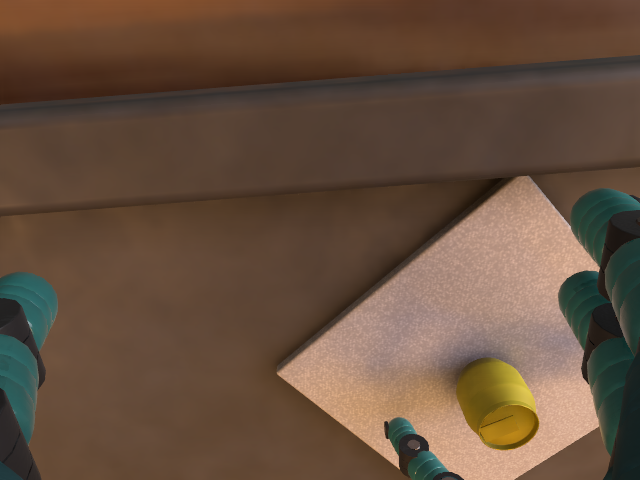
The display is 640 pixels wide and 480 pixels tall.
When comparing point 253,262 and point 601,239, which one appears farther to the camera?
point 253,262

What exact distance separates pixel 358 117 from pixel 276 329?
0.554ft

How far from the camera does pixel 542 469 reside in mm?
422

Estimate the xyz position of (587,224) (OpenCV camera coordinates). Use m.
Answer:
(0.062, -0.004, 0.114)

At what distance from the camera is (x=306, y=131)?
0.26 m

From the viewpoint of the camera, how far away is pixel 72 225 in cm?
31.8

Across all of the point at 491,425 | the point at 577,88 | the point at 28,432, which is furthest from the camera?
the point at 491,425

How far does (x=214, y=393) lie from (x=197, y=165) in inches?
7.60

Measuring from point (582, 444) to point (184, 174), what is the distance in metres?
0.39

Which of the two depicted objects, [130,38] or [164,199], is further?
[130,38]

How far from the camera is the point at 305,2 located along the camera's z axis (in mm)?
350

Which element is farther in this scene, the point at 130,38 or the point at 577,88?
the point at 130,38

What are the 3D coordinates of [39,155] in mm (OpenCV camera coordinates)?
(-151, -45, 263)

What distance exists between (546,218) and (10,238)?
0.35 meters

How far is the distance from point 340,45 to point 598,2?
0.19 m

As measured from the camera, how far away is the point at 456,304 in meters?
0.34

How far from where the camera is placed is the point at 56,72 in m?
0.36

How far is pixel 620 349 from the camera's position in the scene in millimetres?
100

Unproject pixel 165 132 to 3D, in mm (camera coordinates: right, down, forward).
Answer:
(-82, -57, 260)

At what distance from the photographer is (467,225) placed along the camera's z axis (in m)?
0.32

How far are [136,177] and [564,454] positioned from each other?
0.40m

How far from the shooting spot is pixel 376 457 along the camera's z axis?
41.0 centimetres

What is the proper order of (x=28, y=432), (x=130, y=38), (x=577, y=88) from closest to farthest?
(x=28, y=432) < (x=577, y=88) < (x=130, y=38)
